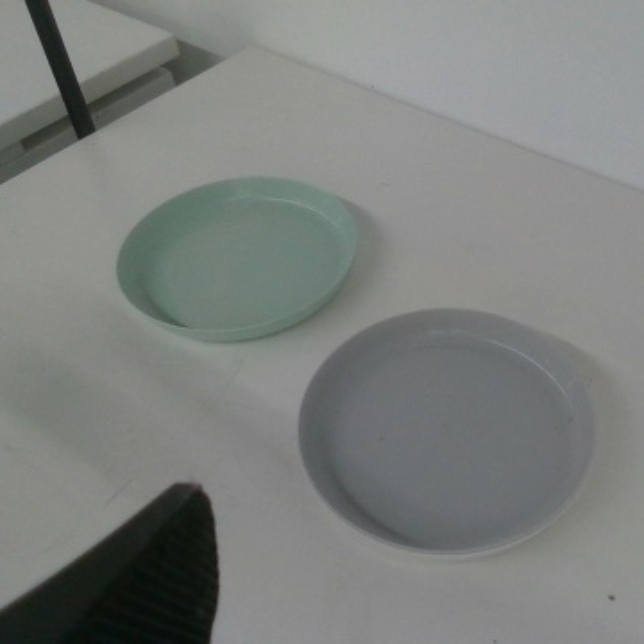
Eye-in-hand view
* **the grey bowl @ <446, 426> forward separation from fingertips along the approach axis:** 364 millimetres
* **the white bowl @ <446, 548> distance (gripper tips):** 359 millimetres
